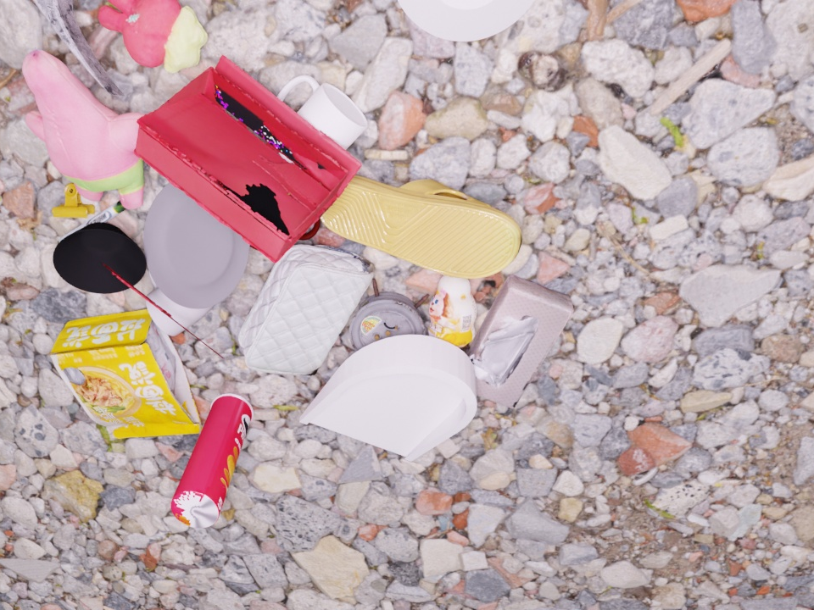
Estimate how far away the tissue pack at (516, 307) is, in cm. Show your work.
Edges: (545, 287), (483, 399)
True size across the line of sight ~ 17.5 cm
Size in the image = sqrt((545 - 483)**2 + (399 - 287)**2) = 128 px
Focal length ~ 780 px
Depth = focal length * true size / size in the image = 780 * 17.5 / 128 = 106.6 cm
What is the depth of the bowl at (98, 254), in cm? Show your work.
Edges: (52, 258), (146, 258)
True size across the line of sight ~ 13.0 cm
Size in the image = 146 - 52 = 94 px
Depth = focal length * true size / size in the image = 780 * 13.0 / 94 = 107.9 cm
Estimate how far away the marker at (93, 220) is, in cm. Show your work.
Edges: (59, 241), (122, 205)
True size across the line of sight ~ 10.1 cm
Size in the image = sqrt((122 - 59)**2 + (241 - 205)**2) = 73 px
Depth = focal length * true size / size in the image = 780 * 10.1 / 73 = 107.9 cm
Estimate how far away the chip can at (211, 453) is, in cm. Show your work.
Edges: (239, 396), (189, 525)
True size across the line of sight ~ 20.1 cm
Size in the image = sqrt((239 - 189)**2 + (525 - 396)**2) = 138 px
Depth = focal length * true size / size in the image = 780 * 20.1 / 138 = 113.6 cm
